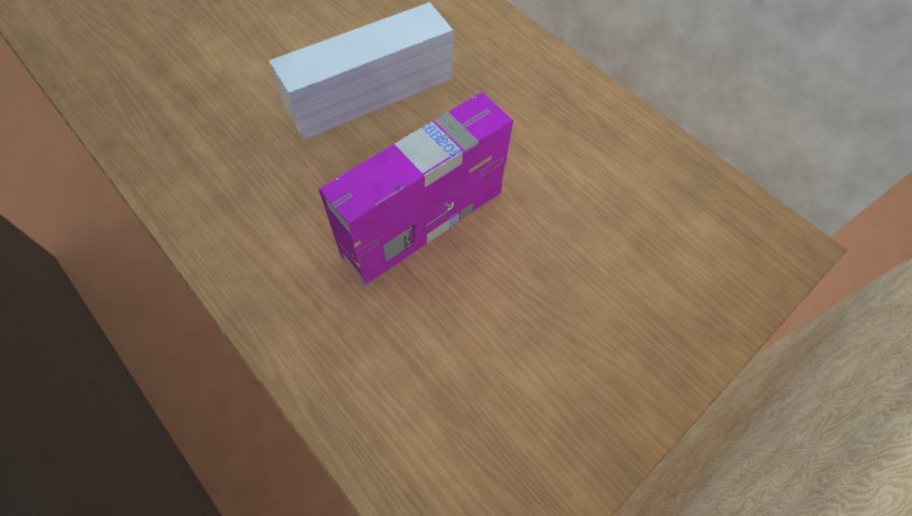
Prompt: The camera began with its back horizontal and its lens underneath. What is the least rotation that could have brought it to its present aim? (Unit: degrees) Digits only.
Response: 28

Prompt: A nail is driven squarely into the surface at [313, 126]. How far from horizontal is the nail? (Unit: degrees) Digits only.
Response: 0

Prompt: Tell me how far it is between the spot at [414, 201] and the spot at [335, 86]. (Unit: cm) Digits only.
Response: 18.1

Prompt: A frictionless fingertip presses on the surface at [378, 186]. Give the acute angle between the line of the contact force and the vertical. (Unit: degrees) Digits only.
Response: 0

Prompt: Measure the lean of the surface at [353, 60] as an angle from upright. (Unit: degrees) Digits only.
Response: 89

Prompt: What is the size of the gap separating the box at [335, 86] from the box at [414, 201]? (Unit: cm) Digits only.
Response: 12.2

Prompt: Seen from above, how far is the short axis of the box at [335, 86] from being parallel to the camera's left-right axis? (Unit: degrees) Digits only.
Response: 56

